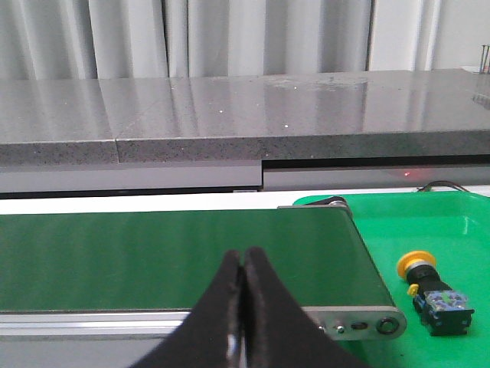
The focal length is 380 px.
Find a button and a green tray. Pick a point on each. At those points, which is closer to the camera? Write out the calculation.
Button: pixel (430, 287), depth: about 34.6 cm
Green tray: pixel (452, 222), depth: about 50.3 cm
Compare the depths: 34.6 < 50.3
Closer to the camera: button
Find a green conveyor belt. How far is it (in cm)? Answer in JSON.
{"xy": [177, 254], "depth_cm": 33.8}
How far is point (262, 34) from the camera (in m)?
1.059
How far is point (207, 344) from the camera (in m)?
0.067
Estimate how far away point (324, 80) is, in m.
0.999
